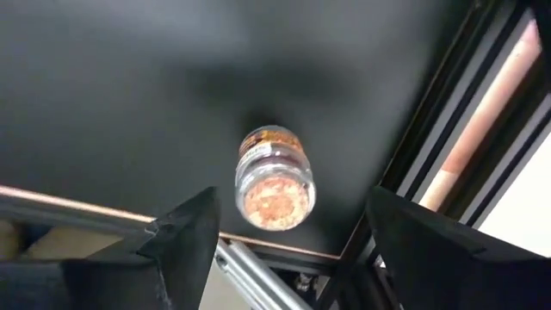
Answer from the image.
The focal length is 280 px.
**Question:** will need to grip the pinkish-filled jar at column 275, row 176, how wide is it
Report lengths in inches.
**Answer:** 1.6

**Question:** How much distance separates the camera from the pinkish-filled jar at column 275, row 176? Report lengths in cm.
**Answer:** 13.3

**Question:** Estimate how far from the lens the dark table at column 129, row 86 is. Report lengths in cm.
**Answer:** 17.3

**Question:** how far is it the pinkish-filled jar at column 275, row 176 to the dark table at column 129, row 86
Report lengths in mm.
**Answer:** 112

